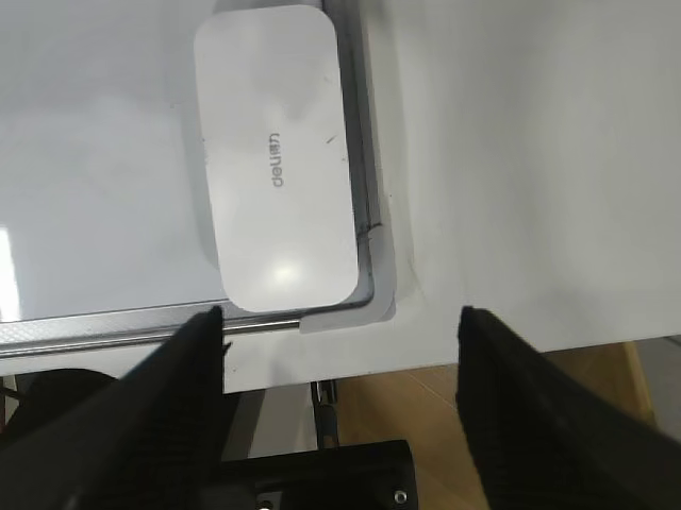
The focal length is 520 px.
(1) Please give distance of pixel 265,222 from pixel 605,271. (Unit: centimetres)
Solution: roughly 16.8 centimetres
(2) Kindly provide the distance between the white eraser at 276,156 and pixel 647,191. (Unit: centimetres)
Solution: roughly 17.8 centimetres
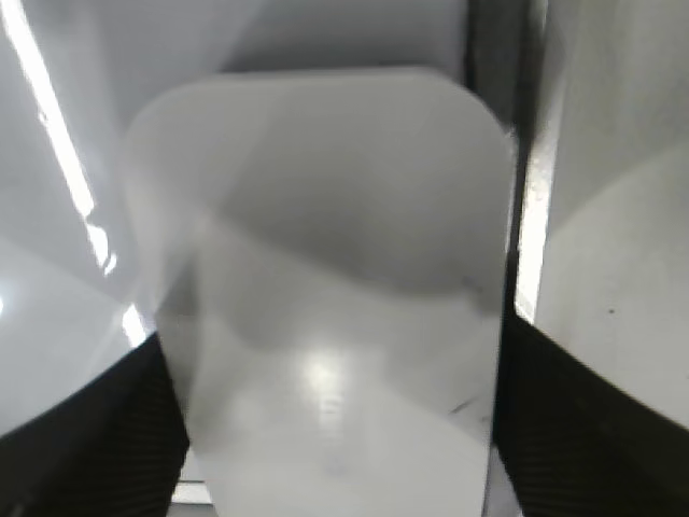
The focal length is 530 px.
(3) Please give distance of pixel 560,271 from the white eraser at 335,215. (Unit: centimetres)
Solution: roughly 7.2 centimetres
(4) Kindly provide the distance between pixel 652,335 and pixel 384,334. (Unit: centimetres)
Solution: roughly 8.8 centimetres
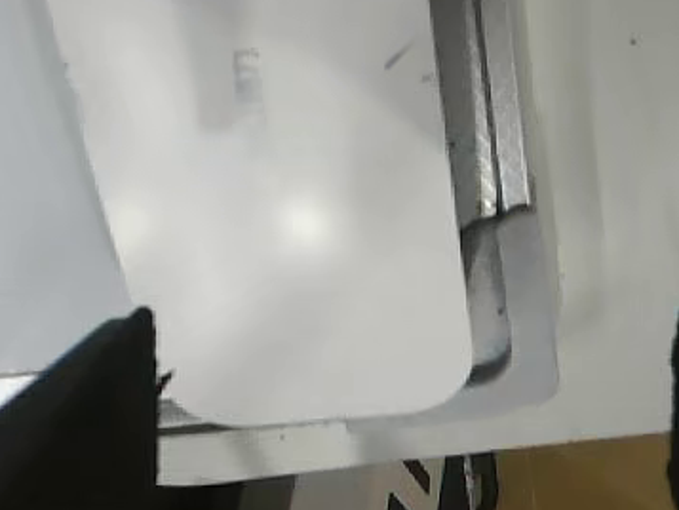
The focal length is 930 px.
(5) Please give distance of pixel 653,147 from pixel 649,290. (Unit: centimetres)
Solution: roughly 3.4 centimetres
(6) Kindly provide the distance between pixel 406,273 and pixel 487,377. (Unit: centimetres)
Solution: roughly 4.4 centimetres
